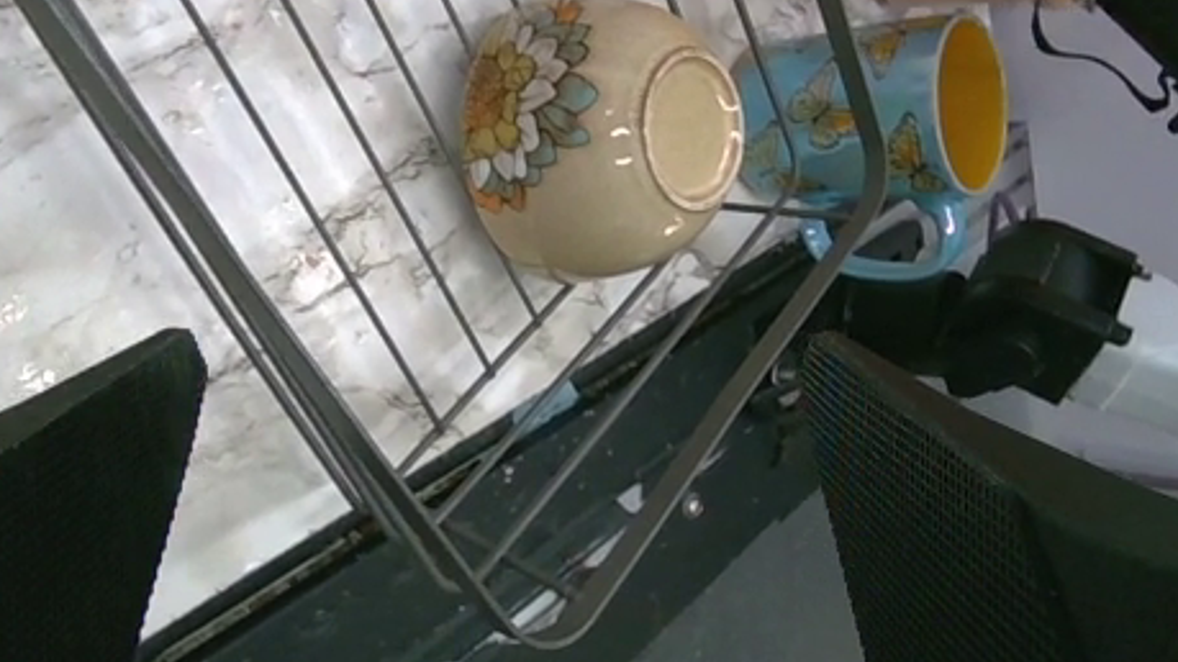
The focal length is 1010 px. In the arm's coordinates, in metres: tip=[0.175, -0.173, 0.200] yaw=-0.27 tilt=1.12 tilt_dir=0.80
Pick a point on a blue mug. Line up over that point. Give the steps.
Blue mug: pixel (932, 70)
Spot straight below the gripper: (51, 310)
Error right in the picture: about 0.325 m
Error up in the picture: about 0.097 m
Picture right, in the arm's axes = (cos(yaw), sin(yaw)) = (cos(-0.27), sin(-0.27)) = (0.964, -0.267)
Picture up, in the arm's axes = (-sin(yaw), cos(yaw)) = (0.267, 0.964)
Move = error right * picture right + error up * picture up = 0.325 * (0.964, -0.267) + 0.097 * (0.267, 0.964) = (0.339, 0.007) m
Target = tip + move = (0.175, -0.173) + (0.339, 0.007) = (0.514, -0.166) m
Distance to move = sqrt(0.339^2 + 0.007^2) = 0.339 m
Lined up before moving (within 0.02 m)? 0.339 >= 0.02, so no
